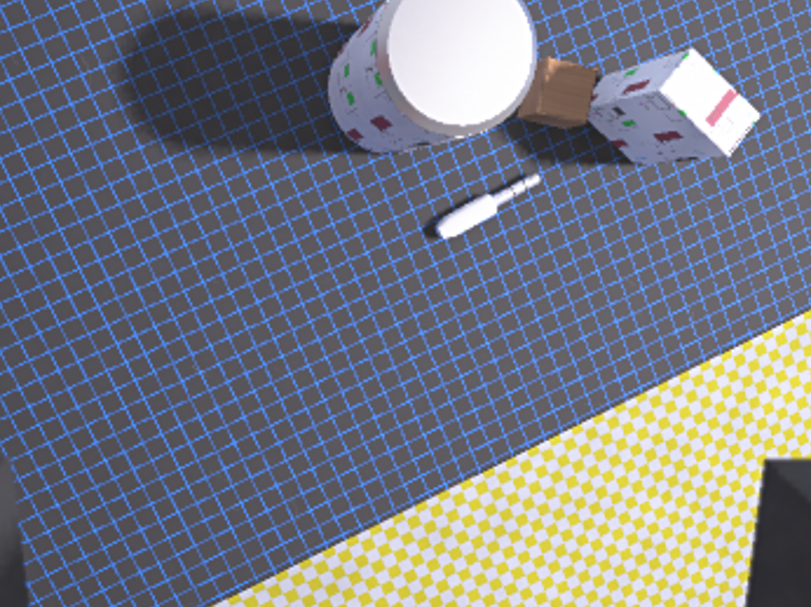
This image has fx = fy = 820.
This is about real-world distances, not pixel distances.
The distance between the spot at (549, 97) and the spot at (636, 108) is 1.7 in.
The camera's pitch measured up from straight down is 16°.
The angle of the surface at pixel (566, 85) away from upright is 90°.
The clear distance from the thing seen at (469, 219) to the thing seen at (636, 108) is 1.7 in.
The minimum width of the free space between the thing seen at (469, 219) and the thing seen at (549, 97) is 1.1 in.
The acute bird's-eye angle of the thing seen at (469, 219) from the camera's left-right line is 28°.
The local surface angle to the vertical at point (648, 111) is 0°.
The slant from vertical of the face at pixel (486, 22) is 90°.
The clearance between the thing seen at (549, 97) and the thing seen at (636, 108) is 0.2 in.
